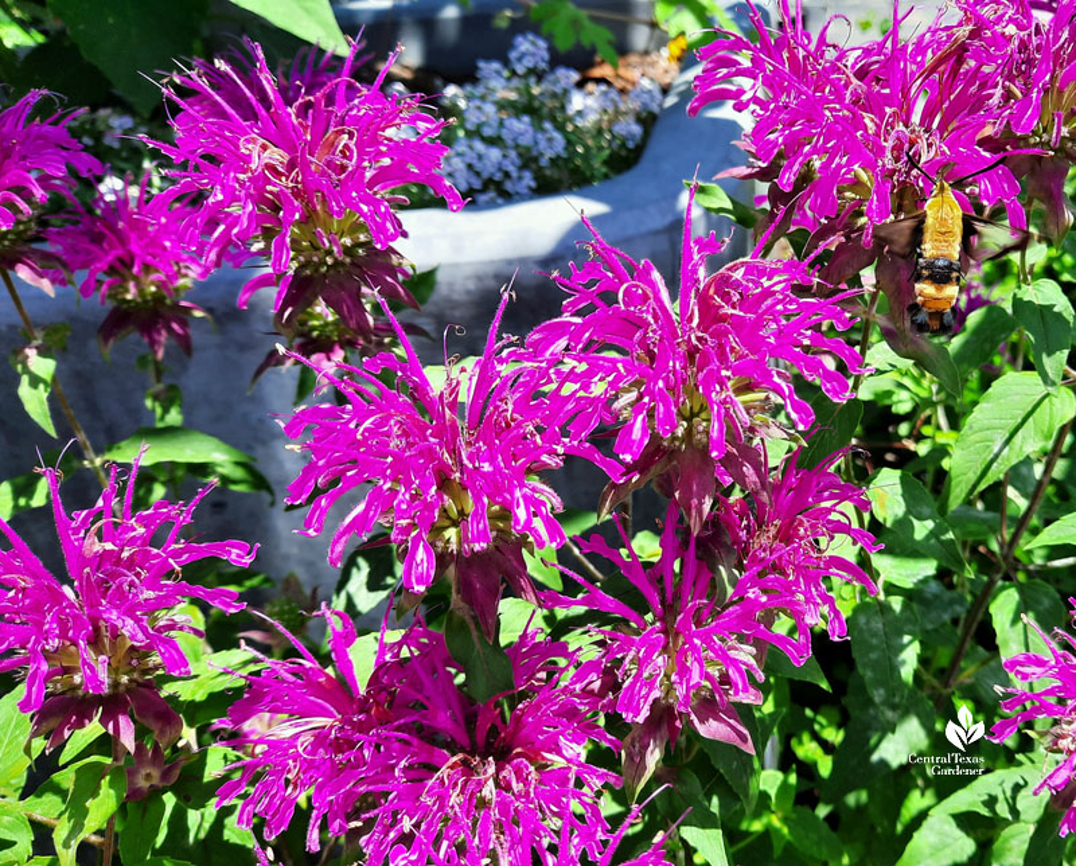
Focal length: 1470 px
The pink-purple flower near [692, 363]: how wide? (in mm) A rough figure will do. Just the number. 70
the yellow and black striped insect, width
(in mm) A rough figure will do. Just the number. 34
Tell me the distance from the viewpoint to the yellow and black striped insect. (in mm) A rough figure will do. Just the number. 328
